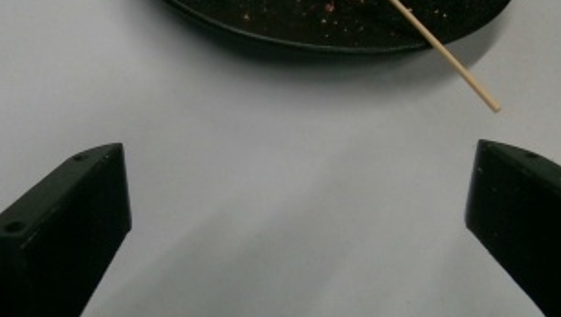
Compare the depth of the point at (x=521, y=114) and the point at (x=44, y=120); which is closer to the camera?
point at (x=44, y=120)
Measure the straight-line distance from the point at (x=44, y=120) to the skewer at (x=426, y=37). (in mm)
154
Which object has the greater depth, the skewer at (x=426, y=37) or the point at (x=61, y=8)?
point at (x=61, y=8)
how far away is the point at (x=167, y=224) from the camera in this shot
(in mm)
134
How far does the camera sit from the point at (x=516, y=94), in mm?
182
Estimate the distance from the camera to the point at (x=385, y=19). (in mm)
179
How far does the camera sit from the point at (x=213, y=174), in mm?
146
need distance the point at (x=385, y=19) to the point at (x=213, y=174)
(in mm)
105
